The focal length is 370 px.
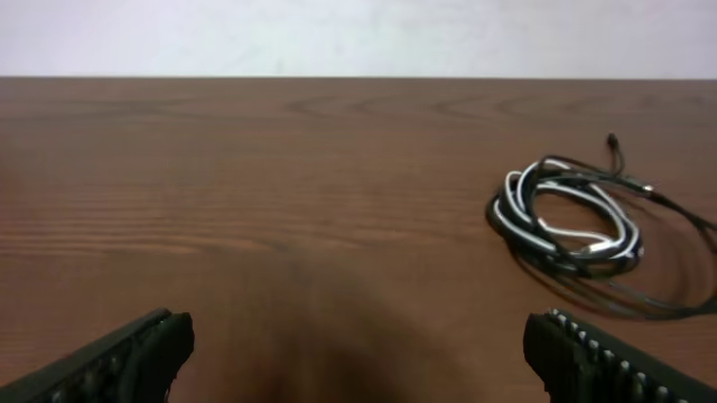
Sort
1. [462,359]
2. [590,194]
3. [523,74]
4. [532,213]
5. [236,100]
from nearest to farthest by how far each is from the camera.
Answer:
[462,359] < [532,213] < [590,194] < [236,100] < [523,74]

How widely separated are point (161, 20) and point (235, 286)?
41.8cm

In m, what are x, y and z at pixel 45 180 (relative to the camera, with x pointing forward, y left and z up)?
(0.362, 0.318, 0.022)

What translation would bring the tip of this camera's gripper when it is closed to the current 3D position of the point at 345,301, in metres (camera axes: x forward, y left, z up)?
(0.181, 0.011, -0.042)

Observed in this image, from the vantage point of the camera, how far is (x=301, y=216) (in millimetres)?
340

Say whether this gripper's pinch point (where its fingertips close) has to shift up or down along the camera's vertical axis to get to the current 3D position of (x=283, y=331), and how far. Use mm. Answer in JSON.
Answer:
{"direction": "down", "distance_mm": 58}

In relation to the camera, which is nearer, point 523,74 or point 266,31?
point 266,31

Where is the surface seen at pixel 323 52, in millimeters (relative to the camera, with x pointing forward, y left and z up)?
(544, 57, 225)

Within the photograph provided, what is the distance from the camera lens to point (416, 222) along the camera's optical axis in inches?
13.45

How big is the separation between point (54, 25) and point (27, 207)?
1.010 ft

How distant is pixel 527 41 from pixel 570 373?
600 millimetres

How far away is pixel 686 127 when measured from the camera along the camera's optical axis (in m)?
0.50

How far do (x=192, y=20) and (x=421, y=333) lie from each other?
501 mm

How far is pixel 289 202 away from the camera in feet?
1.17

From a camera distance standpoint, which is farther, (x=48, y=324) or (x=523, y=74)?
(x=523, y=74)

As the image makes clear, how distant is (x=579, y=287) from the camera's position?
0.969ft

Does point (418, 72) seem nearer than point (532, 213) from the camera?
No

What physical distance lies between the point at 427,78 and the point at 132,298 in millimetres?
496

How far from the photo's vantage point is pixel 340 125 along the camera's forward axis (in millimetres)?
462

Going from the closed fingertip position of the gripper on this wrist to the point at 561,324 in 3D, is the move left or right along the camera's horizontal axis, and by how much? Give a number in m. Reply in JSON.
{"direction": "right", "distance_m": 0.048}

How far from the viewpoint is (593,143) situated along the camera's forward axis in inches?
18.07

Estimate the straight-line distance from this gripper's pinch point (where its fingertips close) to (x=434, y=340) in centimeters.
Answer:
18.1

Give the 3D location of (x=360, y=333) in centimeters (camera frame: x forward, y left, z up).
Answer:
(25.9, 0.1, -9.3)

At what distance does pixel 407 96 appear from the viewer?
53.1 cm

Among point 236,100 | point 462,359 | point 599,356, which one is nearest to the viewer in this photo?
point 599,356

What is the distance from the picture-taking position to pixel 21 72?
524 millimetres

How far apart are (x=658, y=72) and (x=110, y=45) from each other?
0.87m
